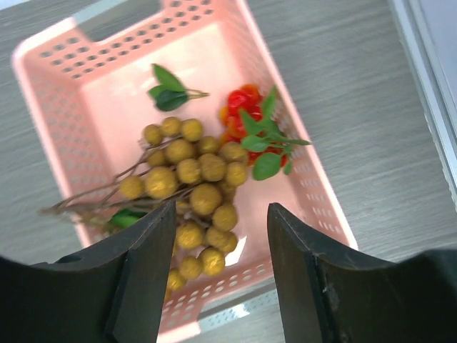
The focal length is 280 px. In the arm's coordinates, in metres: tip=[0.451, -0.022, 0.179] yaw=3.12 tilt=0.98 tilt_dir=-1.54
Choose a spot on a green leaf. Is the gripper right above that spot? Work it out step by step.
Green leaf: at (267, 166)
Spot straight below the gripper: (231, 206)
Offset right in the image ~ 0.032 m
Offset up in the image ~ 0.037 m
Image right, in the arm's axes = (cos(yaw), sin(yaw)) = (cos(3.12), sin(3.12)) = (-1.000, 0.022)
Image up, in the arm's axes = (-sin(yaw), cos(yaw)) = (-0.022, -1.000)
Move = offset right * image right + offset up * image up = 0.032 * (-1.000, 0.022) + 0.037 * (-0.022, -1.000) = (-0.033, -0.036) m
Target = tip + move = (0.451, -0.022) + (-0.033, -0.036) = (0.418, -0.058) m
Length of the move = sqrt((-0.033)**2 + (-0.036)**2) = 0.049 m
Lined up (within 0.02 m)? 0.049 >= 0.02, so no
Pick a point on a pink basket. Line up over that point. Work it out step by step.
Pink basket: at (84, 86)
Spot straight below the gripper: (231, 206)
Offset right in the image ~ -0.176 m
Offset up in the image ~ 0.139 m
Image right, in the arm's axes = (cos(yaw), sin(yaw)) = (cos(3.12), sin(3.12)) = (-1.000, 0.022)
Image up, in the arm's axes = (-sin(yaw), cos(yaw)) = (-0.022, -1.000)
Move = offset right * image right + offset up * image up = -0.176 * (-1.000, 0.022) + 0.139 * (-0.022, -1.000) = (0.173, -0.143) m
Target = tip + move = (0.451, -0.022) + (0.173, -0.143) = (0.624, -0.165) m
Length of the move = sqrt(0.173**2 + (-0.143)**2) = 0.224 m
Lined up to begin with (within 0.02 m)? 0.224 >= 0.02, so no
